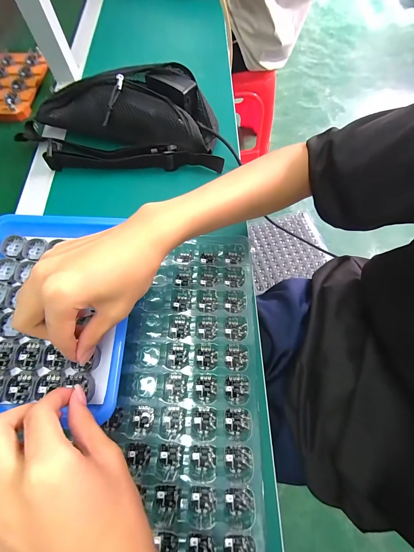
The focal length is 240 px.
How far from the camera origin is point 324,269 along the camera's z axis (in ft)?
1.33

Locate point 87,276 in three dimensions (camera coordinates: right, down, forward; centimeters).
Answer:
(-8.7, 0.0, 17.5)

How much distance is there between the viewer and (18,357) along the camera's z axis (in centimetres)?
24.1

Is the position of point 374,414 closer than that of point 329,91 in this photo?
Yes

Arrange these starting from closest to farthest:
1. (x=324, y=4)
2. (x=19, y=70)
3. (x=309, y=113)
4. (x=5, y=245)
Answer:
(x=5, y=245) < (x=19, y=70) < (x=309, y=113) < (x=324, y=4)

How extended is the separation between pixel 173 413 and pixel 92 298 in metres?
0.16

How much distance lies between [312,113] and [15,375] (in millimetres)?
1706

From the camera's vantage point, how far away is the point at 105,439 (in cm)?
17.9

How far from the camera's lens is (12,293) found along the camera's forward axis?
265 millimetres

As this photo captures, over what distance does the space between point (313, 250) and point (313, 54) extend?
4.925ft

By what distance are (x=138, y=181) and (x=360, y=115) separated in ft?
5.45

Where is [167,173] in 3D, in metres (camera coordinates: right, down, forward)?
(-0.063, -0.166, 0.391)

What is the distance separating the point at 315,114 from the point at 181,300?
1559 mm

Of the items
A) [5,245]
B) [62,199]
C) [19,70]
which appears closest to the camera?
[5,245]

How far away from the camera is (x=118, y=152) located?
373 millimetres

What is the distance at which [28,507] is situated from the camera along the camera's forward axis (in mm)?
124

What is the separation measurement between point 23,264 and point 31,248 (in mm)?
22

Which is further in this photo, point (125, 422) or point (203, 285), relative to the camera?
point (203, 285)

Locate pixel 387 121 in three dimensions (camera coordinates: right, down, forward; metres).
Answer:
(0.160, -0.138, 0.215)

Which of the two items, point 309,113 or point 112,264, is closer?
point 112,264

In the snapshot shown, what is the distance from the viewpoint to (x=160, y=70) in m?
0.37

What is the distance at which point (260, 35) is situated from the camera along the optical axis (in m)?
0.74

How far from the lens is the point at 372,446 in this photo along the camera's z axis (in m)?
0.29
